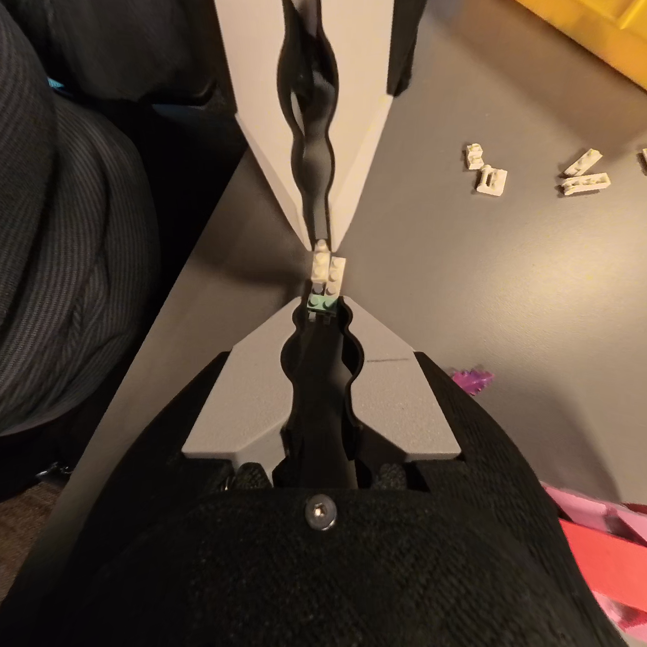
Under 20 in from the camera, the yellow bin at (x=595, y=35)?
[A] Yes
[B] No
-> [A]
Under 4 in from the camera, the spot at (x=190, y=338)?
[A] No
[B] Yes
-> [A]
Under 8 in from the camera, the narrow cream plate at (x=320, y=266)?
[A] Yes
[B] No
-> [A]
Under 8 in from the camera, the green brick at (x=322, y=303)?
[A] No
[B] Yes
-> [B]
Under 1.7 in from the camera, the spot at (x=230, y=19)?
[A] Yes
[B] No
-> [B]
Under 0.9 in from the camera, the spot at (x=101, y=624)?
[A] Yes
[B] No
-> [B]
